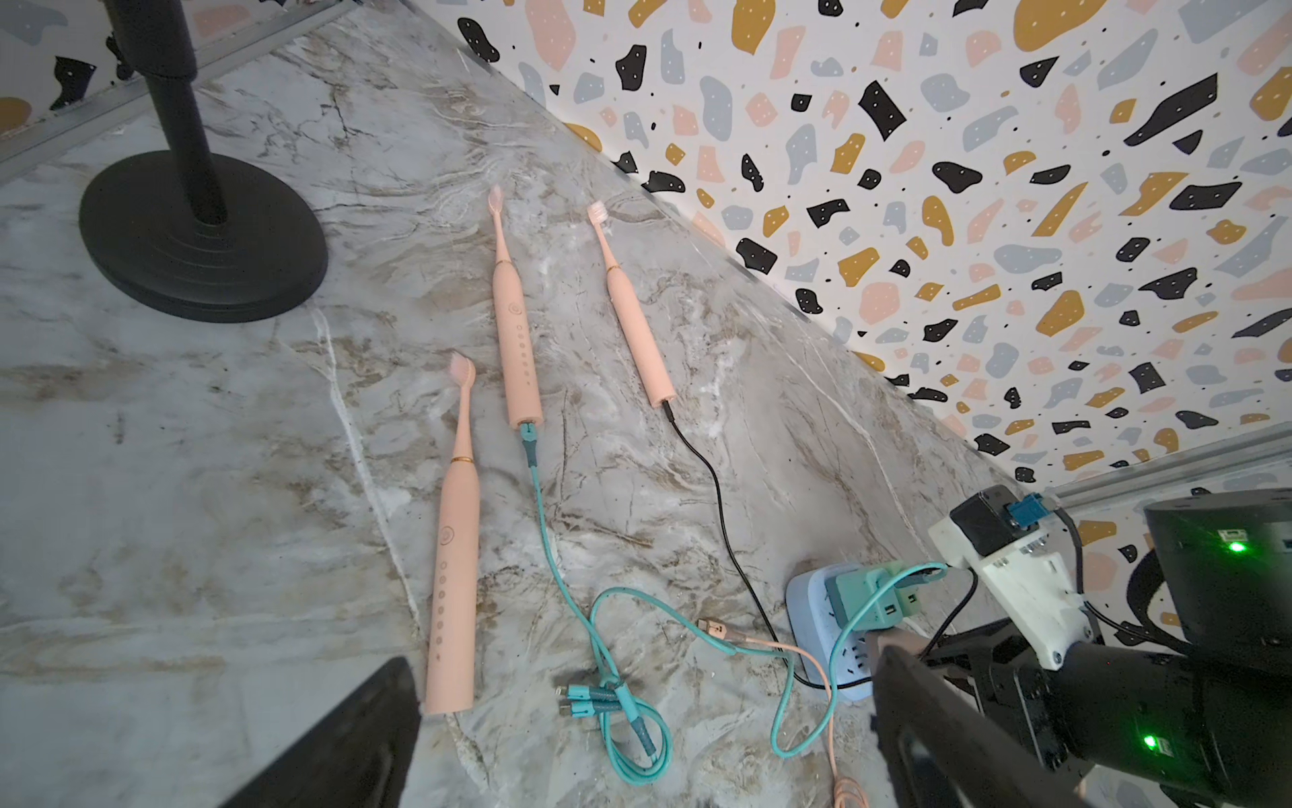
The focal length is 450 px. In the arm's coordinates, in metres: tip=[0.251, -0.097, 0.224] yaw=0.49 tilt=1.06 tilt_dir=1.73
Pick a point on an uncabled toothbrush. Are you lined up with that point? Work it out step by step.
Uncabled toothbrush: at (455, 559)
Going straight down, the gripper lands at: (455, 681)
Gap right in the image ≈ -0.011 m
Gap up in the image ≈ 0.060 m
Image right, in the arm's axes = (cos(yaw), sin(yaw)) = (cos(0.49), sin(0.49)) = (0.882, 0.471)
Image up, in the arm's axes = (-sin(yaw), cos(yaw)) = (-0.471, 0.882)
Move = gap right · image right + gap up · image up = -0.011 · (0.882, 0.471) + 0.060 · (-0.471, 0.882) = (-0.038, 0.048) m
Target = tip + move = (0.251, -0.097) + (-0.038, 0.048) = (0.213, -0.049) m
Distance to move = √((-0.038)² + 0.048²) = 0.061 m
Lined up (within 0.02 m)? 0.061 ≥ 0.02, so no
